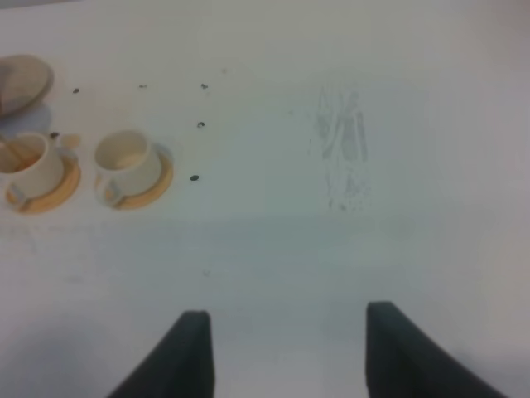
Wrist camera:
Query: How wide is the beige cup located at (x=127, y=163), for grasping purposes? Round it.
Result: Approximately 5cm
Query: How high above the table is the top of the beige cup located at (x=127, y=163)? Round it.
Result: Approximately 4cm
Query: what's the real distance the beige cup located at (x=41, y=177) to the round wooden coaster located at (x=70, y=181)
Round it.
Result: Approximately 3cm
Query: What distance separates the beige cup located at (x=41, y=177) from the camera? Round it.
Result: Approximately 46cm
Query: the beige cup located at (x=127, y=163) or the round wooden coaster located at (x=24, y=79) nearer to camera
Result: The beige cup
